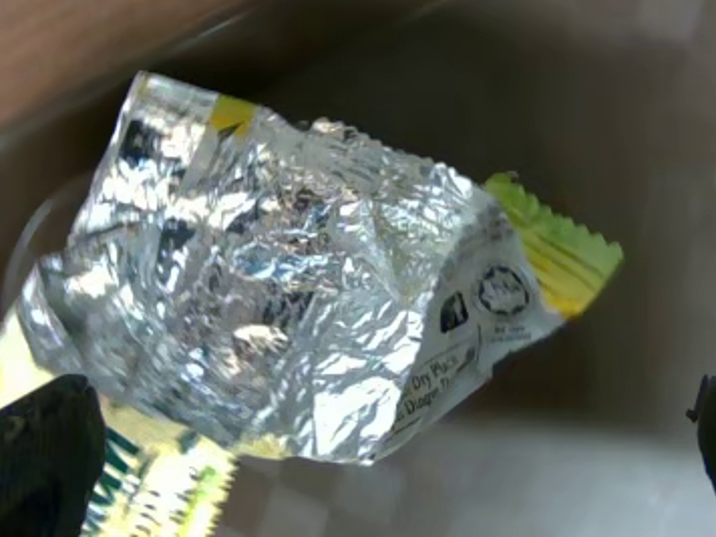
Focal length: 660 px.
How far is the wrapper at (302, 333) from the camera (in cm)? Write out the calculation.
Physical size ~ 5.4 cm
Endpoints: (263, 455), (365, 137)
Apparent size = sqrt((365 - 263)**2 + (455 - 137)**2) = 334 px
Distance from the camera = focal length * physical size / apparent size = 660 * 5.4 / 334 = 10.7 cm
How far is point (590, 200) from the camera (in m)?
0.136
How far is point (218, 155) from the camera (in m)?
0.116
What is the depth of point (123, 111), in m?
0.122
